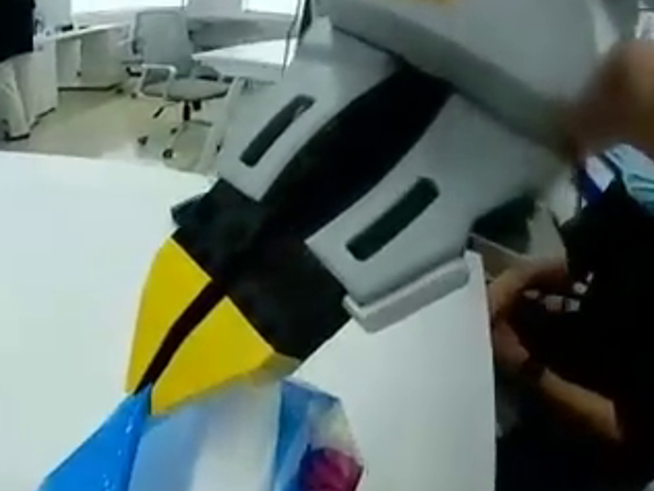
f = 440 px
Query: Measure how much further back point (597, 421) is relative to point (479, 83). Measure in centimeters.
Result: 54.3 cm.
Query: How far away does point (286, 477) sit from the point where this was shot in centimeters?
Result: 11.0 cm.
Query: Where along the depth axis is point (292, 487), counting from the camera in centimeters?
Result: 10.9 cm.
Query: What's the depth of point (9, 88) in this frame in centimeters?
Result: 245.0 cm.
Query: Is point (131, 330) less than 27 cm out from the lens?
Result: No.
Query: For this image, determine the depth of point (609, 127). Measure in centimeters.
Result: 8.8 cm.
